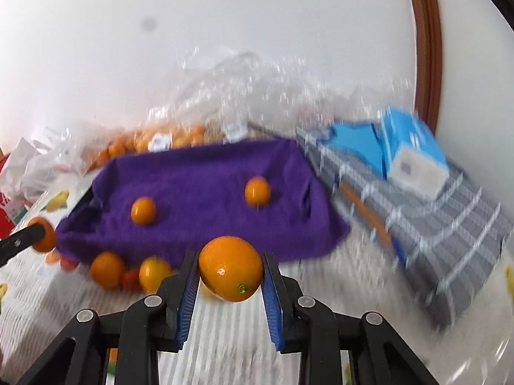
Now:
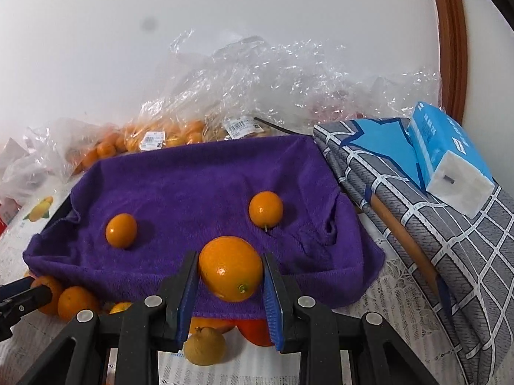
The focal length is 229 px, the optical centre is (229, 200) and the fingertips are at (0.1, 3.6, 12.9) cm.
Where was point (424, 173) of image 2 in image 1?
[387, 164]
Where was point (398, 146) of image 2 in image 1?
[367, 143]
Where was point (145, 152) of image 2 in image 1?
[154, 152]
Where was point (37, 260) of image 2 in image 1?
[69, 236]
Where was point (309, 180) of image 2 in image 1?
[291, 171]
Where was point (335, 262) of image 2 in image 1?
[310, 227]
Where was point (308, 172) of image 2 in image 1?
[291, 164]
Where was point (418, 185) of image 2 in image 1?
[381, 173]
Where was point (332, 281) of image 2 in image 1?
[307, 241]
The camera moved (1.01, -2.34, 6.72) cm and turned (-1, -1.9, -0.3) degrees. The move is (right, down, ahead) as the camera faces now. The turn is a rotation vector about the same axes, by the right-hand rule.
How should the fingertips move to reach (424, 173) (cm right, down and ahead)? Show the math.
In image 1: (387, 164)
Lens distortion: too large to triangulate
Depth by eye ≈ 18.2 cm
Right of the camera ≈ 21.5 cm
Down from the camera ≈ -3.0 cm
Offset = (right, down, depth) - fingertips = (21.5, -3.0, 18.2) - (0.1, 3.6, 12.9) = (21.4, -6.6, 5.3) cm
Would the fingertips close on that exact spot? no
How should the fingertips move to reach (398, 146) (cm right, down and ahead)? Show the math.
In image 1: (367, 143)
Lens distortion: too large to triangulate
Depth by eye ≈ 23.0 cm
Right of the camera ≈ 21.8 cm
Down from the camera ≈ -7.1 cm
Offset = (right, down, depth) - fingertips = (21.8, -7.1, 23.0) - (0.1, 3.6, 12.9) = (21.7, -10.7, 10.1) cm
Would the fingertips close on that exact spot? no
